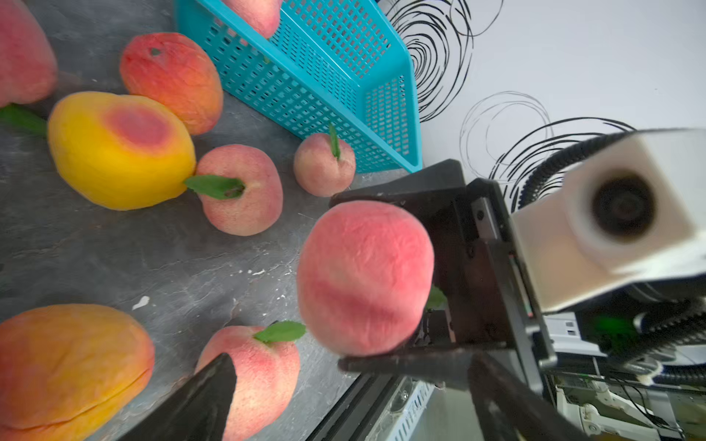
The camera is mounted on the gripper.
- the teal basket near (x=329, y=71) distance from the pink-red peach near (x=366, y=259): 17 inches
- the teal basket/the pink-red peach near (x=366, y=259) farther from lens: The teal basket
